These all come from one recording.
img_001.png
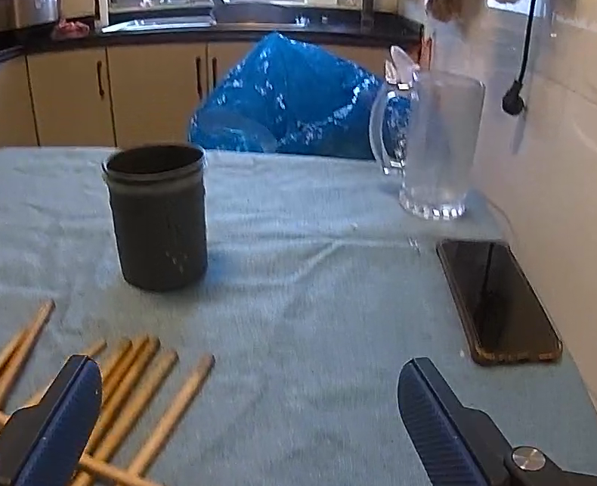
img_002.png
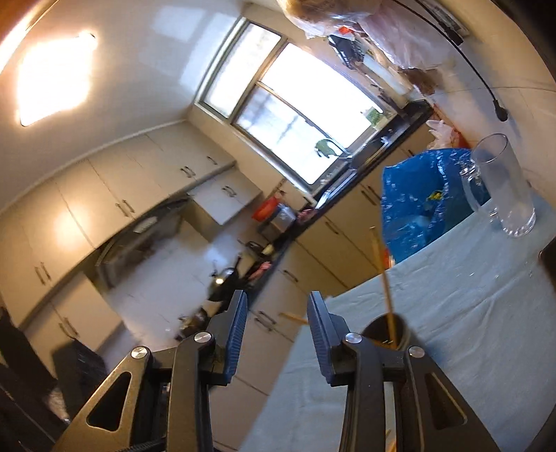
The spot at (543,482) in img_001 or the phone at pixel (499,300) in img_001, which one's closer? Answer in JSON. {"estimate": "spot at (543,482) in img_001"}
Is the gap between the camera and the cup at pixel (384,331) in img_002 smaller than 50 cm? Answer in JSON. {"estimate": true}
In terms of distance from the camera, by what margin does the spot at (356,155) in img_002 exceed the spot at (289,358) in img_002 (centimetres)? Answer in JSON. {"estimate_cm": 86.7}
